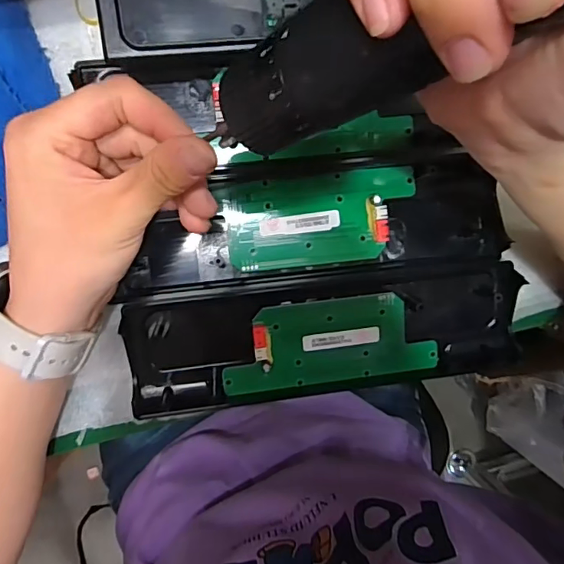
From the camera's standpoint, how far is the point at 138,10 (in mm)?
244

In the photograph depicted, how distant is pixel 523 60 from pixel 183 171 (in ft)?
0.405

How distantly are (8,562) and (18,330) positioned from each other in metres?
0.171

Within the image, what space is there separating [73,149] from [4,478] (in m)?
0.173

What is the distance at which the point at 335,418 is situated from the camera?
0.447 meters

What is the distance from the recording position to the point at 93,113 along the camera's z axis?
19.4cm

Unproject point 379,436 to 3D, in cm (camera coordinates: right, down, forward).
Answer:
(8.9, 14.0, 44.0)

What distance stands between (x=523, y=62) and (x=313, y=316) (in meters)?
0.197

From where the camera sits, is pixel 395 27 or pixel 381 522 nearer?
pixel 395 27

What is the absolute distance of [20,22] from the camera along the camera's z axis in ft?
0.883

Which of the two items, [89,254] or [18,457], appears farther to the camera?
[18,457]

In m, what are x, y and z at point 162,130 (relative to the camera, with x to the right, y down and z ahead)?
(-0.050, -0.064, 0.204)

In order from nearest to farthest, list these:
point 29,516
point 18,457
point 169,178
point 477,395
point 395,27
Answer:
point 395,27 < point 169,178 < point 18,457 < point 29,516 < point 477,395

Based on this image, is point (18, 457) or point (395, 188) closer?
point (18, 457)

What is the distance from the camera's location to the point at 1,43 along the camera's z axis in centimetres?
26.9

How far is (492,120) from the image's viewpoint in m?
0.140

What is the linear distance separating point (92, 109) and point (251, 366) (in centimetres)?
17.2

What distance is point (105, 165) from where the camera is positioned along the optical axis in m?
0.221

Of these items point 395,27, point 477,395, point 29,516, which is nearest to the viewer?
point 395,27

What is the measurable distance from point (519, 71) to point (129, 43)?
195 millimetres

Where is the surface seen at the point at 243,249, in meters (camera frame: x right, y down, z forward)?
(-0.023, -0.020, 0.290)

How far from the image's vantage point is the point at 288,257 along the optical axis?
0.968ft

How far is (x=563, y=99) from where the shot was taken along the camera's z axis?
119mm
